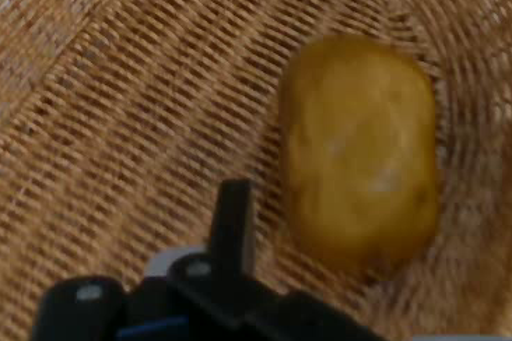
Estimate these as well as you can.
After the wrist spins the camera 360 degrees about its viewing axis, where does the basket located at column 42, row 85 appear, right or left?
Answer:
left
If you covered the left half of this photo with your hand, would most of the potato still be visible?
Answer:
yes
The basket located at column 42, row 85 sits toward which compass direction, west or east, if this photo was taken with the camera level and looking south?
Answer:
east
